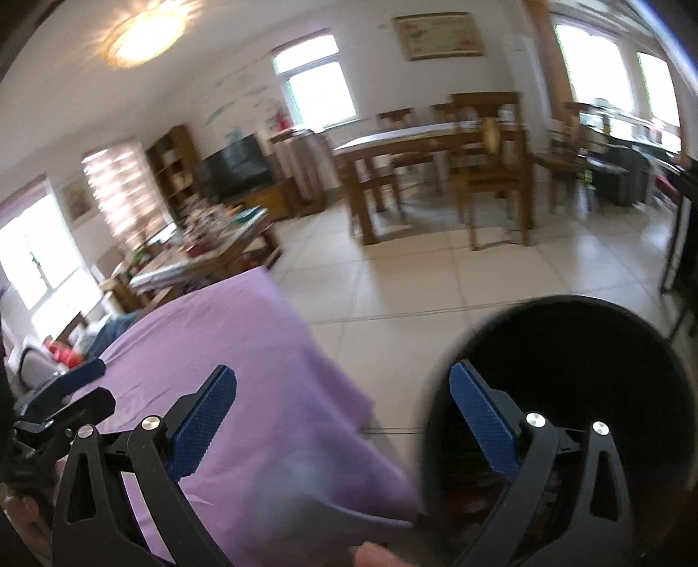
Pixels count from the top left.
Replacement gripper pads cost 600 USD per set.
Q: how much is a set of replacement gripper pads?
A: A set costs 600 USD.
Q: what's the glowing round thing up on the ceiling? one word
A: Lamp
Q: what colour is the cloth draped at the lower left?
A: The cloth is light purple.
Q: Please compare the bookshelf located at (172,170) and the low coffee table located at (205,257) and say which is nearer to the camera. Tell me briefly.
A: The low coffee table is nearer.
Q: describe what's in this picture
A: A wide-angle view of a living and dining room, with a gripper's jaws in front of a cloth-covered surface and a round black container.
